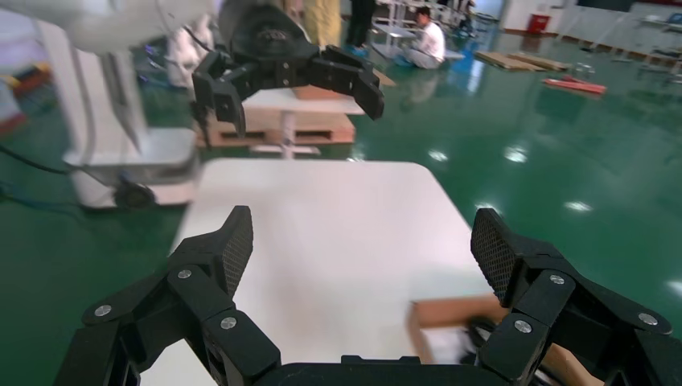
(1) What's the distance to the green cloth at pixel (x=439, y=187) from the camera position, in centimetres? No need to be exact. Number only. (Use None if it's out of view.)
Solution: None
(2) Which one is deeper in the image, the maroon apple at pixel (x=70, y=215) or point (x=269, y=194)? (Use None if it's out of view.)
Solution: None
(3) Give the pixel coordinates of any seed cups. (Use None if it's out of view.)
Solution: None
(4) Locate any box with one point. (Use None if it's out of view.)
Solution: (x=450, y=316)
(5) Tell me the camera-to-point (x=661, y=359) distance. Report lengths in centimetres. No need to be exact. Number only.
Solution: 8
